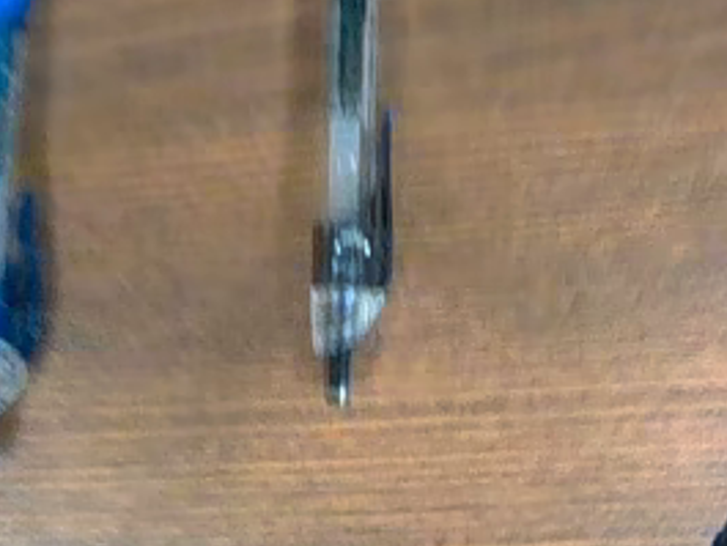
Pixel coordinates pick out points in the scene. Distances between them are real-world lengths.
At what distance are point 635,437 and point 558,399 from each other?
15 mm

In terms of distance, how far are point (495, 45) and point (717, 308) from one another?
0.064m

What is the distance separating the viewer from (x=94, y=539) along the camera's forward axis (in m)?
0.169

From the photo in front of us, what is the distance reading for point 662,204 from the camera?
168 millimetres

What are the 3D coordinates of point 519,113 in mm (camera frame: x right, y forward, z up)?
(29, 171, 30)

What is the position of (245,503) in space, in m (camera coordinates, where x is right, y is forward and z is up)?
(-0.022, 0.168, -0.043)

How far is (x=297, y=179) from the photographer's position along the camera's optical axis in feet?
0.566

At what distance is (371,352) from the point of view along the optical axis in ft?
0.554

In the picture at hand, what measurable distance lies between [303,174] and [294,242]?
13 mm

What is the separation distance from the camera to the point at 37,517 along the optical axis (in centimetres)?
17.0

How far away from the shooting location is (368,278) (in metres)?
0.162

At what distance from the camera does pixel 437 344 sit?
16.8 centimetres

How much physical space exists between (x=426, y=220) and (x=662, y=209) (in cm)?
4.3

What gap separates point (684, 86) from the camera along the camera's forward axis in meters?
0.169

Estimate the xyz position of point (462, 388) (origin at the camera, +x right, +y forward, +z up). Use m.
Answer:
(0.018, 0.167, -0.021)

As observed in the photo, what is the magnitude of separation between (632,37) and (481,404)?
7.5 centimetres

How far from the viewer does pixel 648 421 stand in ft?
0.541
